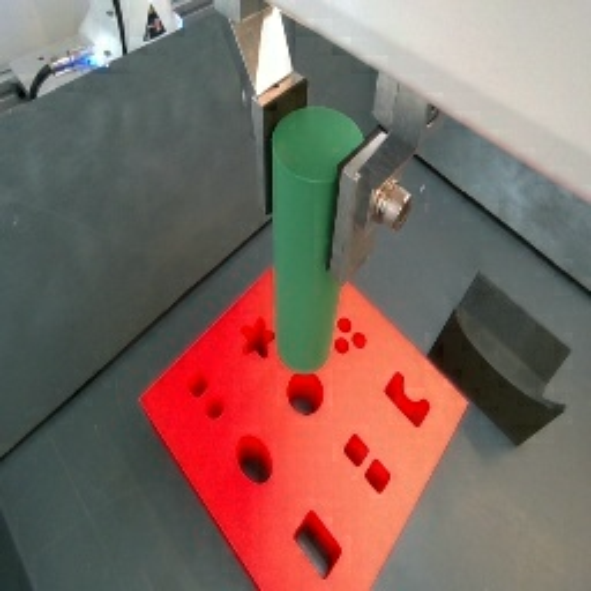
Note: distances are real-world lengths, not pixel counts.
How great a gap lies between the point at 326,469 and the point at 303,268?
21.8 centimetres

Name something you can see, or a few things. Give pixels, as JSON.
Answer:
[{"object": "curved notch", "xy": [499, 356]}]

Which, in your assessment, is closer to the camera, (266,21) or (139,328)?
(266,21)

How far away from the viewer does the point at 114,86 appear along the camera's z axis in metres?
0.387

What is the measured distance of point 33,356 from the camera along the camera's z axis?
0.356 metres

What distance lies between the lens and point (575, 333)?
1.530 ft

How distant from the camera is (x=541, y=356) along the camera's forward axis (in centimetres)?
42.5

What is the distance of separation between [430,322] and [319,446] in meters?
0.216

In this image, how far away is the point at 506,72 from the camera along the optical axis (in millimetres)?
60

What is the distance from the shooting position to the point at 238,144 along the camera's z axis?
47.7 cm

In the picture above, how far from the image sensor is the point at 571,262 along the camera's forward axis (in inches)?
19.62

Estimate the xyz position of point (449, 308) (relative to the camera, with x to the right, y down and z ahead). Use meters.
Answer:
(0.210, 0.010, 0.471)

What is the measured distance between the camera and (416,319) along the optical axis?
0.461 meters

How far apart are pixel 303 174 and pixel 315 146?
0.039ft

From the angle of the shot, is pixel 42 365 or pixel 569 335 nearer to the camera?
pixel 42 365

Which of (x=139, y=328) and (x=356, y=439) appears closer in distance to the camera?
(x=356, y=439)

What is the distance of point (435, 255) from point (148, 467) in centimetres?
41.7

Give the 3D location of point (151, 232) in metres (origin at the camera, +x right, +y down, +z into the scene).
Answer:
(-0.159, -0.058, 0.418)
